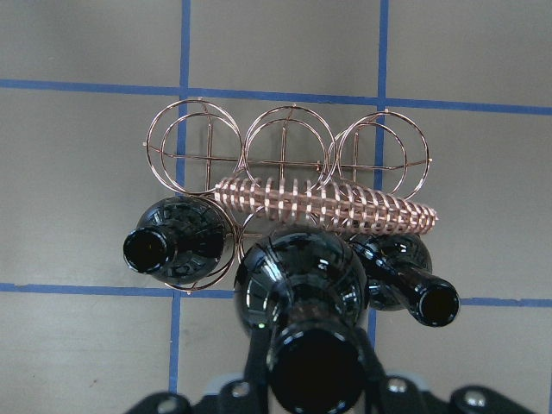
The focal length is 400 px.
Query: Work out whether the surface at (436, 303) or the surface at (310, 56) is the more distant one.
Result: surface at (310, 56)
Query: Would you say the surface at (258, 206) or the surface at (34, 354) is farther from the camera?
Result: surface at (34, 354)
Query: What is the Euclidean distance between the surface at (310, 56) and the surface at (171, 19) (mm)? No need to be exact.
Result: 169
